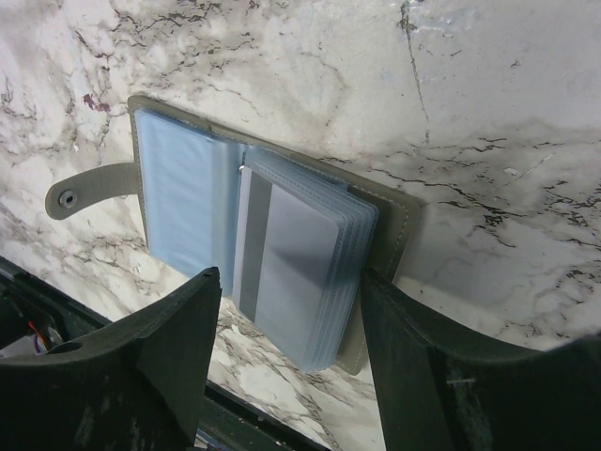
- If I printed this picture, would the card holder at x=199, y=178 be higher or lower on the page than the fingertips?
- higher
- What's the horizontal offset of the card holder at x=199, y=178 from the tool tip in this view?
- 4.4 centimeters to the left
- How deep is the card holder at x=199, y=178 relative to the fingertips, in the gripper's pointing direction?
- 5.3 centimeters
